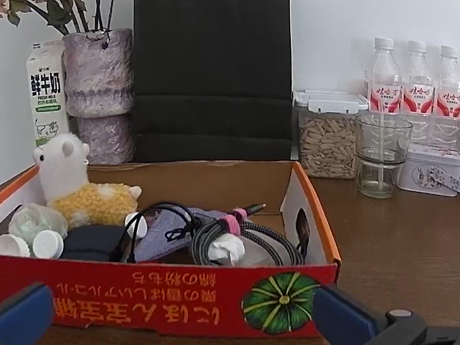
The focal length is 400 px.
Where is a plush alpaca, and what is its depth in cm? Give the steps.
Location: (86, 202)
Edge pixels: (34, 150), (124, 223)
Apparent span = sqrt((124 - 34)**2 + (223 - 150)**2) = 116 px
Physical span ~ 13.2 cm
Distance = focal length * physical span / apparent span = 400 * 13.2 / 116 = 45.5 cm
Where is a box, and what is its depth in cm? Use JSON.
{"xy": [164, 297], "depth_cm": 28.5}
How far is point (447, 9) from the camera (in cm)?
53.4
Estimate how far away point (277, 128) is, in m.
0.59
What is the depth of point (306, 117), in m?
0.58
